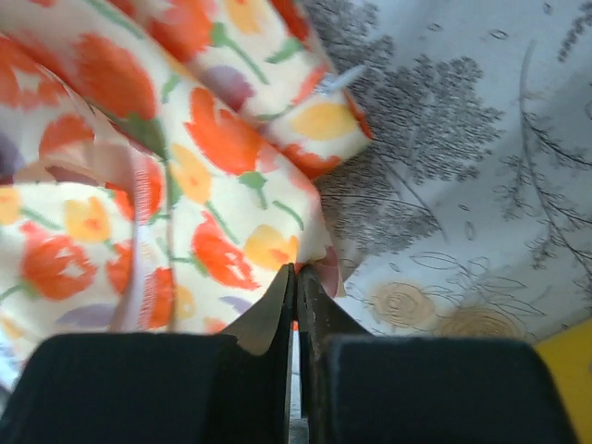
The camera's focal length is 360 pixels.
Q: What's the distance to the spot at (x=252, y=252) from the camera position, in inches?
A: approx. 6.6 inches
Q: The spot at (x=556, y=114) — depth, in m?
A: approx. 0.128 metres
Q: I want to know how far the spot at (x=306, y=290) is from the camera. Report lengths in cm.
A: approx. 10.8 centimetres
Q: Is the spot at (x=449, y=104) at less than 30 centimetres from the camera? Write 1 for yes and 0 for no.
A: 1
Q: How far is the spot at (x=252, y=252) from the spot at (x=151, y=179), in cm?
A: approx. 5.9 centimetres
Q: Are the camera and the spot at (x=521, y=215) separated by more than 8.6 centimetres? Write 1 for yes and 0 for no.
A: 1
